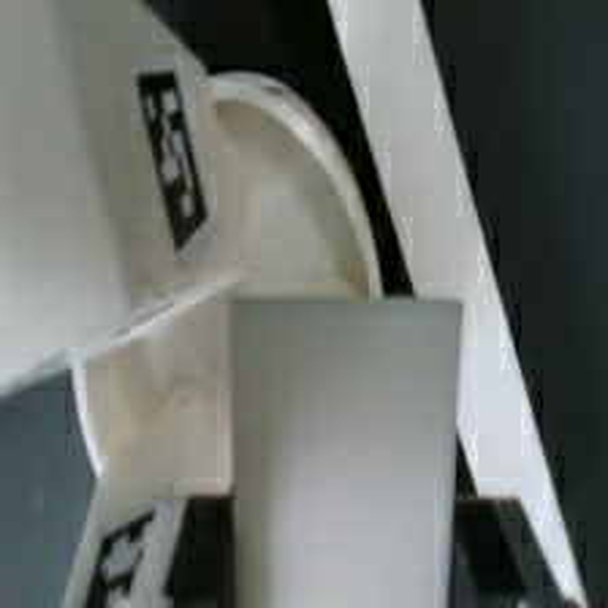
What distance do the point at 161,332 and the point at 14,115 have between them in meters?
0.091

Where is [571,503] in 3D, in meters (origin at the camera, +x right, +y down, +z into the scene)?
(0.101, 0.044, 0.165)

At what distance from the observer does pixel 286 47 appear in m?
0.144

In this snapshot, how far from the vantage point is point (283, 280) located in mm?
147

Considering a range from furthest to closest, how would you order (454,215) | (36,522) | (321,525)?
1. (36,522)
2. (454,215)
3. (321,525)

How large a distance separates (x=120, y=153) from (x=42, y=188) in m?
0.014

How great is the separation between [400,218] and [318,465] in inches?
2.35

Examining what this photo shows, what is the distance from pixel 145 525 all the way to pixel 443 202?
94 mm

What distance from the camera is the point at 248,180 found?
143mm

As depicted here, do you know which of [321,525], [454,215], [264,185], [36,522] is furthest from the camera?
[36,522]

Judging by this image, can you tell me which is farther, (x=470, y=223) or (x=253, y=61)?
(x=253, y=61)

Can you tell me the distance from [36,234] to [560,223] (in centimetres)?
15.2

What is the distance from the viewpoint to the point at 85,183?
68 millimetres

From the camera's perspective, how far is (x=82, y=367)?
0.141 m

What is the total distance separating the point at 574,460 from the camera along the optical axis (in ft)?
0.532

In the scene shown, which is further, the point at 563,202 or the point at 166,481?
the point at 563,202

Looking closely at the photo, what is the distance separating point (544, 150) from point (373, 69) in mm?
68

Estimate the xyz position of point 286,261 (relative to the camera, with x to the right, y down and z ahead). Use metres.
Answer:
(-0.008, -0.007, 0.146)

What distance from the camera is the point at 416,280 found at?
124 millimetres

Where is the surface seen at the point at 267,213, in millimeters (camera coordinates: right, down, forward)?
(-14, -16, 144)

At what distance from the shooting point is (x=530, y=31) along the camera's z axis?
0.450 ft

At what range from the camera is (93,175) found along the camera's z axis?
68 mm
